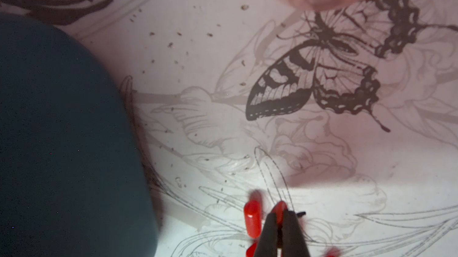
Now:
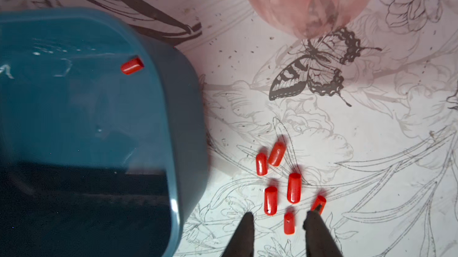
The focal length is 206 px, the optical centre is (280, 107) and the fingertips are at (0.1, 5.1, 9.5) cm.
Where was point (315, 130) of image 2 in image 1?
[326, 168]
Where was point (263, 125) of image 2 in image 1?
[238, 158]
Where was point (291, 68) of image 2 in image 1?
[283, 66]
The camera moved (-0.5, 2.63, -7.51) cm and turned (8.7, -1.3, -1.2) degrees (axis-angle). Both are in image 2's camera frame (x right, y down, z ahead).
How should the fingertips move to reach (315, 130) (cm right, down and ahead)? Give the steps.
In image 1: (326, 168)
Lens distortion: small
Corrected for the turn = (326, 168) rotated by (-8.7, 1.3, 1.2) degrees = (332, 205)
Shift in y = 205 - 130 = 75 px
Pixels from centre = 205 - 107 = 98 px
Depth = (focal length · move down - pixels from centre · move ahead) / shift = (206 · 2.63 - 98 · (-7.51)) / 75 = (541.78 - (-735.98)) / 75 = 1277.76 / 75 = 17.0 cm
Right of the camera = (x - centre x) · depth / focal length = (315 - 280) · 17.0 / 206 = 2.9 cm
Down from the camera = (y - centre y) · depth / focal length = (130 - 107) · 17.0 / 206 = 1.9 cm
From the fingertips = (right, down, depth) - fingertips = (2.9, 1.9, 17.0) - (0.1, 5.1, 9.5) = (2.8, -3.2, 7.5) cm
Between the fingers? no
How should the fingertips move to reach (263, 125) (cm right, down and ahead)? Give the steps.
In image 1: (238, 158)
Lens distortion: small
Corrected for the turn = (238, 158) rotated by (-8.7, 1.3, 1.2) degrees = (239, 192)
Shift in y = 192 - 125 = 67 px
Pixels from centre = 192 - 107 = 85 px
Depth = (focal length · move down - pixels from centre · move ahead) / shift = (206 · 2.63 - 85 · (-7.51)) / 67 = (541.78 - (-638.35)) / 67 = 1180.13 / 67 = 17.6 cm
Right of the camera = (x - centre x) · depth / focal length = (263 - 280) · 17.6 / 206 = -1.5 cm
Down from the camera = (y - centre y) · depth / focal length = (125 - 107) · 17.6 / 206 = 1.5 cm
From the fingertips = (right, down, depth) - fingertips = (-1.5, 1.5, 17.6) - (0.1, 5.1, 9.5) = (-1.6, -3.6, 8.1) cm
Between the fingers? no
